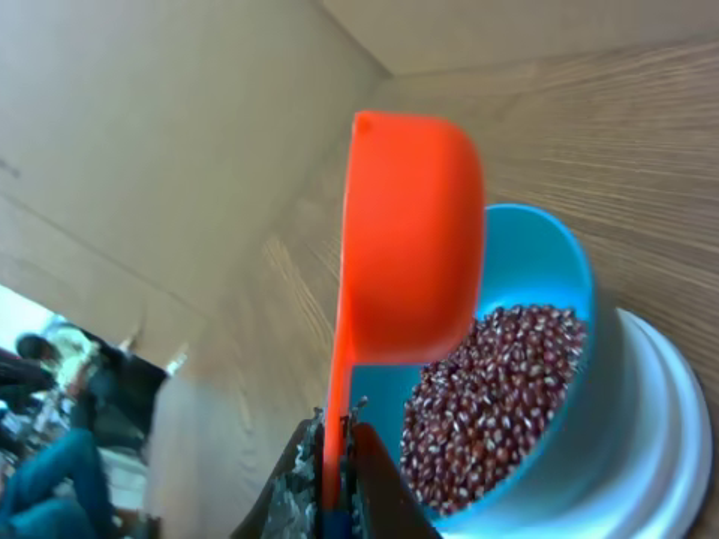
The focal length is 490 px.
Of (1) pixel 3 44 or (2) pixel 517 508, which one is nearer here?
(2) pixel 517 508

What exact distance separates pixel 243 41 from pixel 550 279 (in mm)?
777

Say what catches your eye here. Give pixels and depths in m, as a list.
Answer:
- scoop [414,225]: 0.095 m
- bowl [554,262]: 0.256 m

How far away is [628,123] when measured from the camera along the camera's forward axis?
0.374 metres

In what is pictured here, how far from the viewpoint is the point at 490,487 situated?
8.82 inches

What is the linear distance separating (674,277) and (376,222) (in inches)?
9.94

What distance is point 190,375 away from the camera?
90.9 centimetres

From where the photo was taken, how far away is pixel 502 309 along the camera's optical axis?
300 mm

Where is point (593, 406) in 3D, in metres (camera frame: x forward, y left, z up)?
(0.179, -0.086, -0.050)

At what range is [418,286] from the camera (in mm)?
97

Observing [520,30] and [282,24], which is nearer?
[520,30]

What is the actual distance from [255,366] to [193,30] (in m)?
0.583

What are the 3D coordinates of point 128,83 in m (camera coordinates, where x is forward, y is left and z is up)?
(0.837, 0.406, 0.327)

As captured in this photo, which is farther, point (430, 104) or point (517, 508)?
point (430, 104)

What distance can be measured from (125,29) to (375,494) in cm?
94.7

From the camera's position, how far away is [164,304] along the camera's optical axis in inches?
39.28

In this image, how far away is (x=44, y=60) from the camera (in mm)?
797

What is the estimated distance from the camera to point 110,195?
2.949 feet
